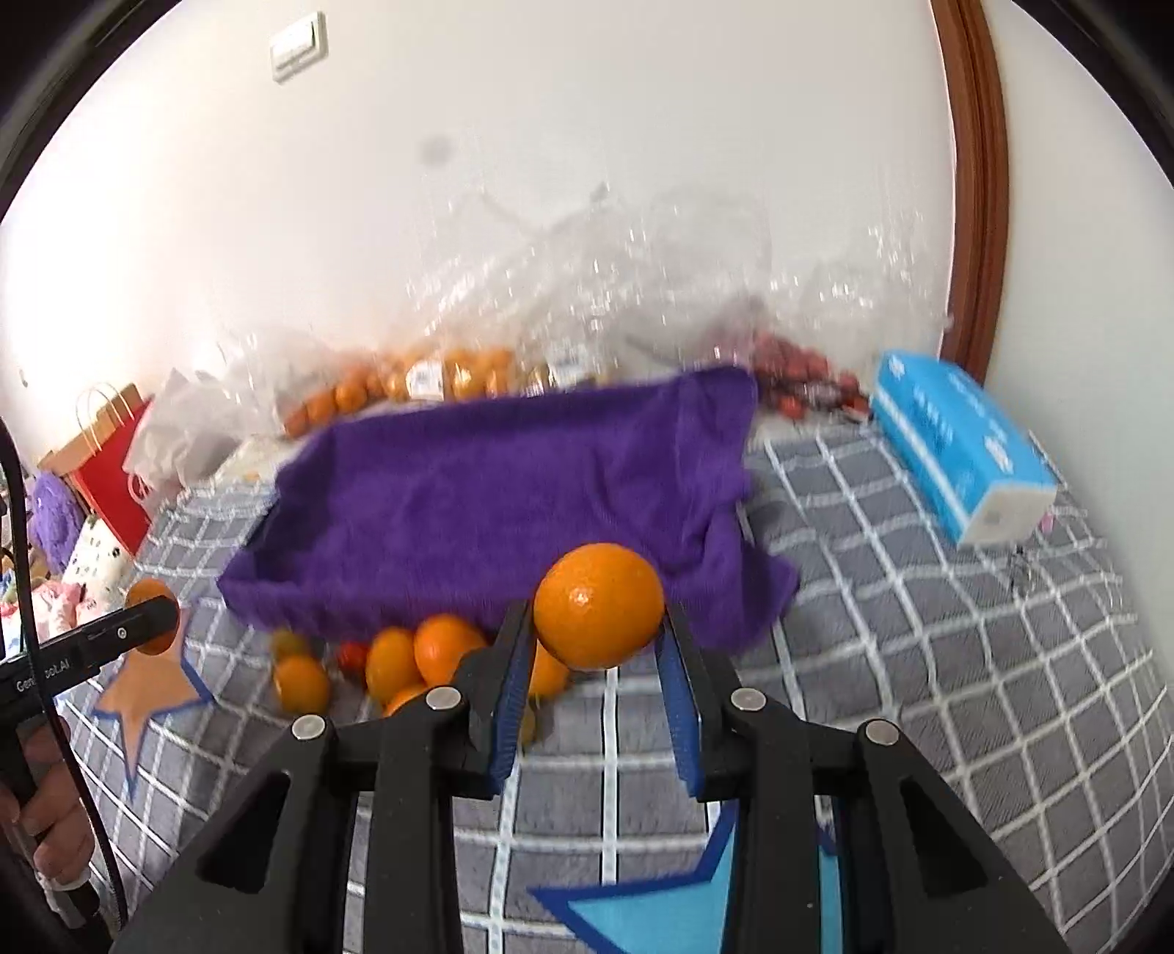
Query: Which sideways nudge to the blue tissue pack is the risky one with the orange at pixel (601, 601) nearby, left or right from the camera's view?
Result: left
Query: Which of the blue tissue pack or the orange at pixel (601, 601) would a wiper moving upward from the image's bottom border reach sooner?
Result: the orange
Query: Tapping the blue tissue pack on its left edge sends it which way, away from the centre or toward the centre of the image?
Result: away from the centre
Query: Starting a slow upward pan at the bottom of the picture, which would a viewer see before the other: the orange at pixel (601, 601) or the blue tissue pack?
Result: the orange
